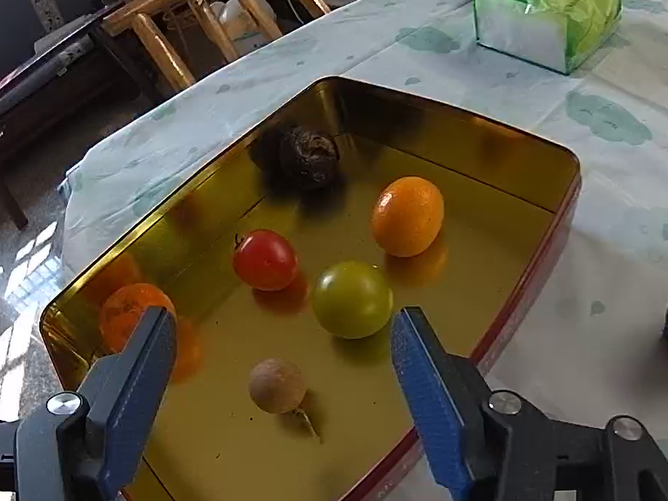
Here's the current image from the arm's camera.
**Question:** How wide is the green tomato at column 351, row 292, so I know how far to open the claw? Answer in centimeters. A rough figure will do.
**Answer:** 3 centimeters.

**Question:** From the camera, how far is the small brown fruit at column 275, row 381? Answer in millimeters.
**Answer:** 179 millimeters.

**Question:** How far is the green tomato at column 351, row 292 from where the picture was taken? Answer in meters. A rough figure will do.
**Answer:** 0.19 meters.

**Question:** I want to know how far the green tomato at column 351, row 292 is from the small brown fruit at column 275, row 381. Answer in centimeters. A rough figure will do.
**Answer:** 5 centimeters.

